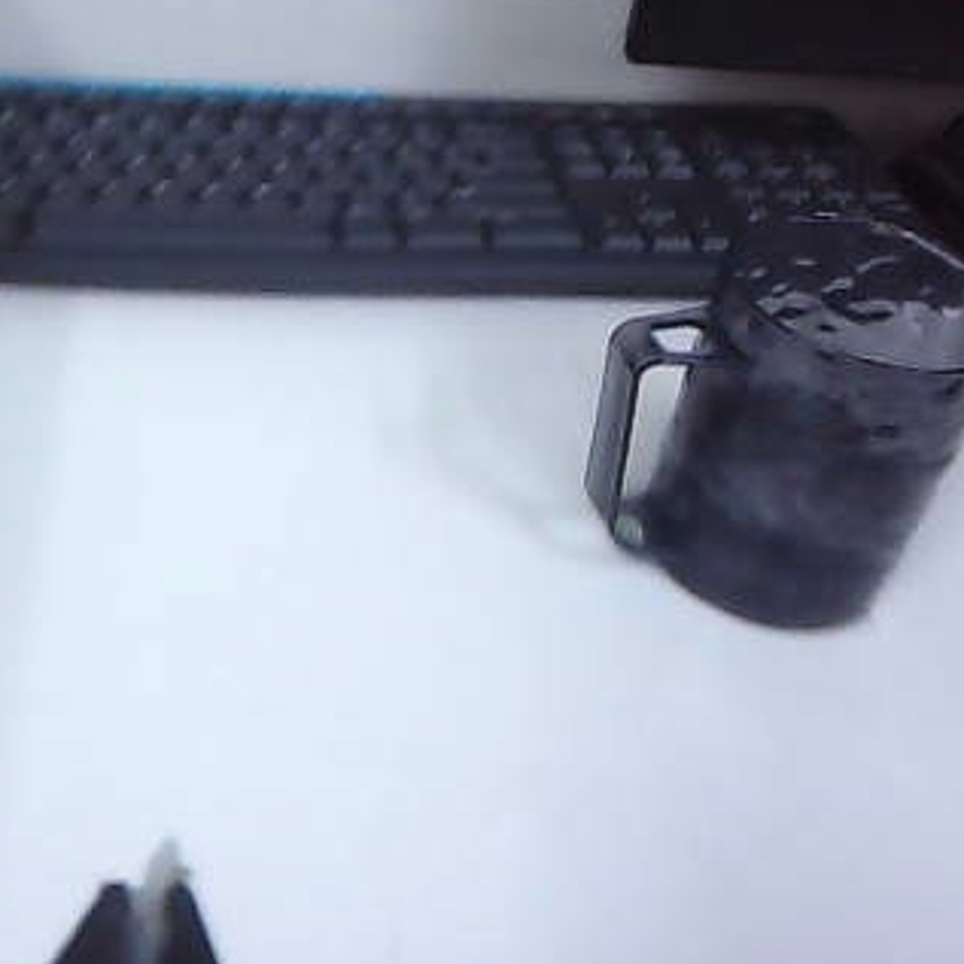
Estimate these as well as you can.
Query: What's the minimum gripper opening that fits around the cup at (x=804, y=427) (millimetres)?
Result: Around 91 millimetres across.
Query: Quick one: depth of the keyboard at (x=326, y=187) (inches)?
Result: It's roughly 21.1 inches from the lens.
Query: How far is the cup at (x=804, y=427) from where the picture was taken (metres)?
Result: Close to 0.376 metres.
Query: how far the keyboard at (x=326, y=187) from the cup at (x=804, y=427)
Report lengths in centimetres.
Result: approx 22.2 centimetres
